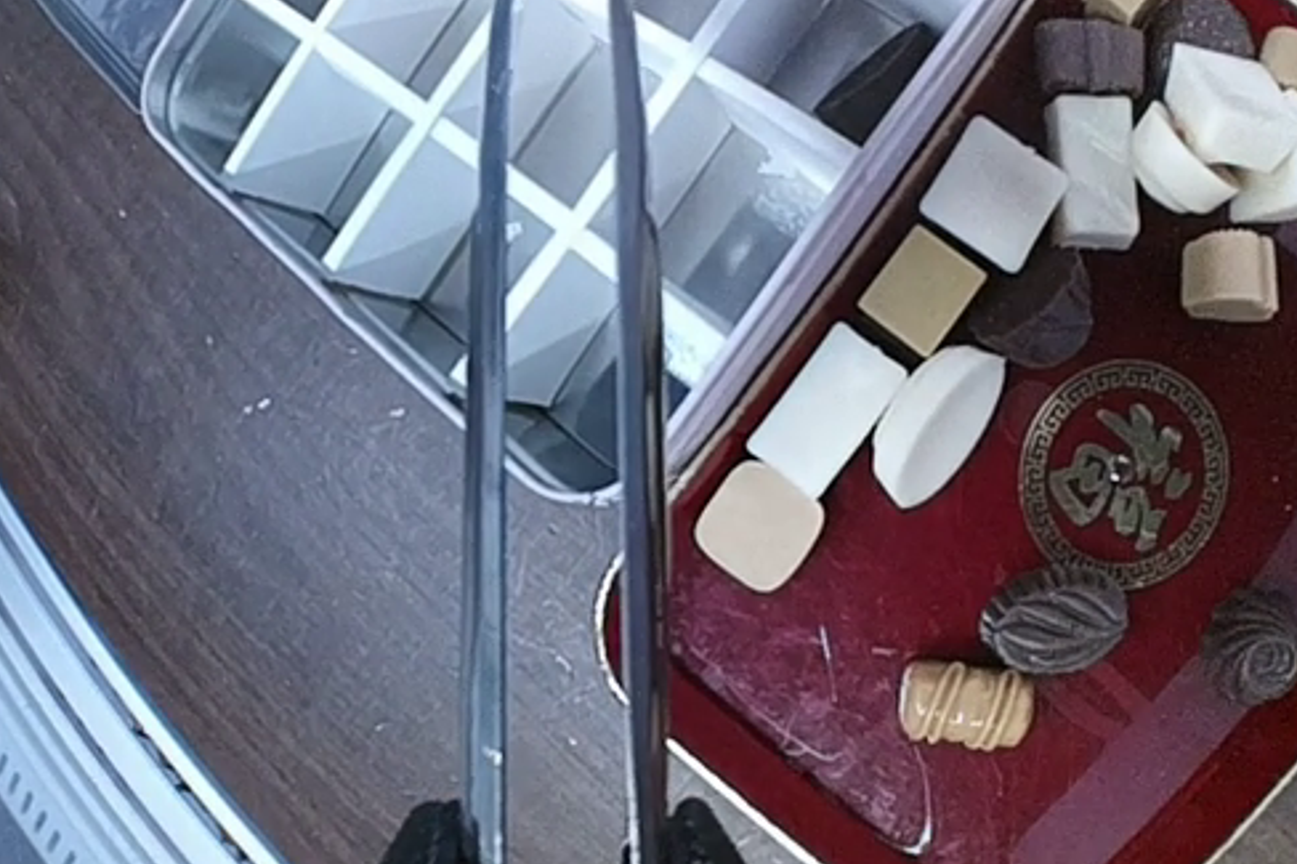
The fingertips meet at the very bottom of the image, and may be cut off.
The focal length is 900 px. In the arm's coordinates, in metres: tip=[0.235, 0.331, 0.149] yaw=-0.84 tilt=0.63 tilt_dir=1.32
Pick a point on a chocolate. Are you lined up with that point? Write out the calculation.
Chocolate: pixel (1056, 620)
Where the gripper would land if lowered straight down: (763, 619)
Gap right in the picture ≈ 0.071 m
Gap up in the picture ≈ 0.001 m
Picture right, in the arm's axes = (cos(yaw), sin(yaw)) = (cos(-0.84), sin(-0.84)) = (0.667, -0.745)
Picture up, in the arm's axes = (-sin(yaw), cos(yaw)) = (0.745, 0.667)
Move = gap right × picture right + gap up × picture up = 0.071 × (0.667, -0.745) + 0.001 × (0.745, 0.667) = (0.048, -0.052) m
New position = tip + move = (0.235, 0.331) + (0.048, -0.052) = (0.283, 0.279) m
Distance to move = √(0.048² + (-0.052)²) = 0.071 m
Lined up (within 0.02 m)? 0.071 ≥ 0.02, so no
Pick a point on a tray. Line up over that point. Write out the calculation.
Tray: pixel (1027, 860)
Where the gripper would land if lowered straight down: (763, 619)
Gap right in the picture ≈ 0.072 m
Gap up in the picture ≈ -0.068 m
Picture right, in the arm's axes = (cos(yaw), sin(yaw)) = (cos(-0.84), sin(-0.84)) = (0.667, -0.745)
Picture up, in the arm's axes = (-sin(yaw), cos(yaw)) = (0.745, 0.667)
Move = gap right × picture right + gap up × picture up = 0.072 × (0.667, -0.745) + (-0.068) × (0.745, 0.667) = (-0.003, -0.099) m
New position = tip + move = (0.235, 0.331) + (-0.003, -0.099) = (0.232, 0.232) m
Distance to move = √((-0.003)² + (-0.099)²) = 0.099 m
Already lined up (within 0.02 m)? 0.099 ≥ 0.02, so no
